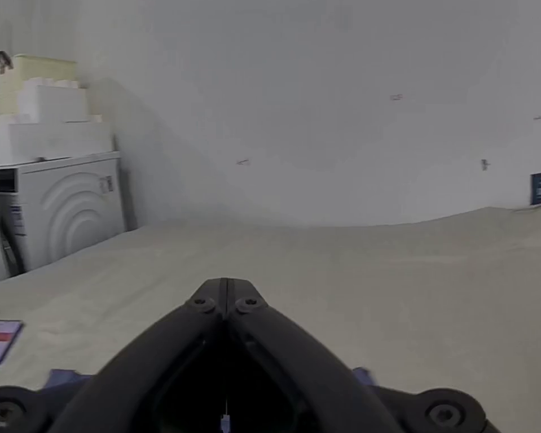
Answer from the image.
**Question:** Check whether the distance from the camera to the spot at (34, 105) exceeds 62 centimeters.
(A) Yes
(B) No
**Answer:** A

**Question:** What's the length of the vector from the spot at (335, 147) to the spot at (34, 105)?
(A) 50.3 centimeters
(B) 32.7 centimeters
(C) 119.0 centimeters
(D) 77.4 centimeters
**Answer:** C

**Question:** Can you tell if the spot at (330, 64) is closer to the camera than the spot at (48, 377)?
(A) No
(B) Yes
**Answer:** A

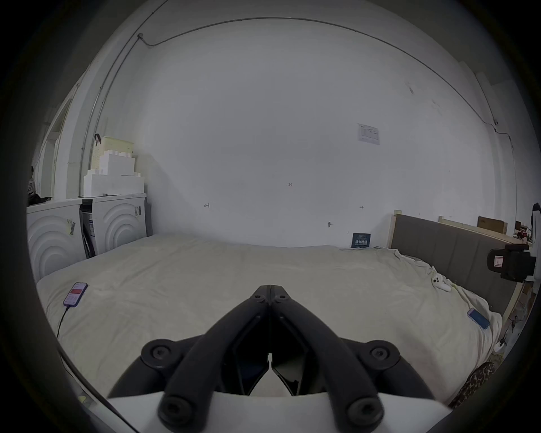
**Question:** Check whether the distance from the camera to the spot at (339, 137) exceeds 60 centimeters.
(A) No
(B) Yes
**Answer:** B

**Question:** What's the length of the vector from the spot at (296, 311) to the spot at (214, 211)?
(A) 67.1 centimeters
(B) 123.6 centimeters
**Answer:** B

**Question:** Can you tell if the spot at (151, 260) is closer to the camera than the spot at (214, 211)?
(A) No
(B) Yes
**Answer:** B

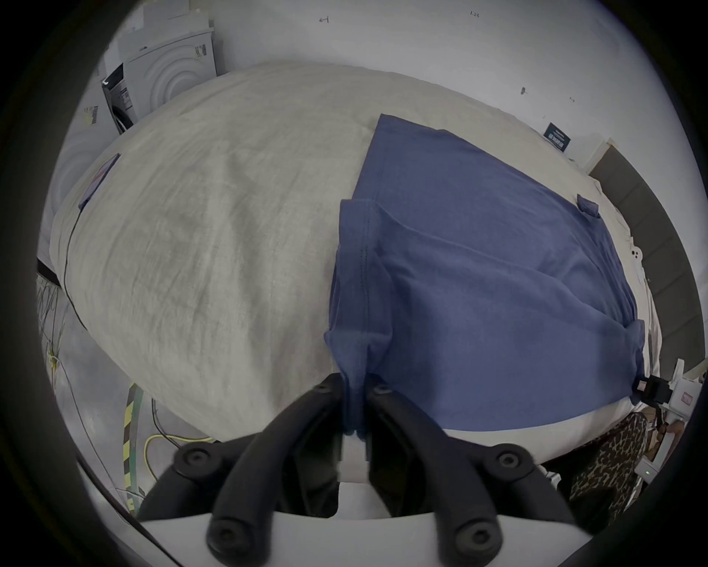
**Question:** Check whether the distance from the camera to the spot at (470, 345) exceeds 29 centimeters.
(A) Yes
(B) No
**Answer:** B

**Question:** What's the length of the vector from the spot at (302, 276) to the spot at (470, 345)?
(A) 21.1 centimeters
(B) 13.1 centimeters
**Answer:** B

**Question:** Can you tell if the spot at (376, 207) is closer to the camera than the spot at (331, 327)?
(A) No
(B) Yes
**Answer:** A

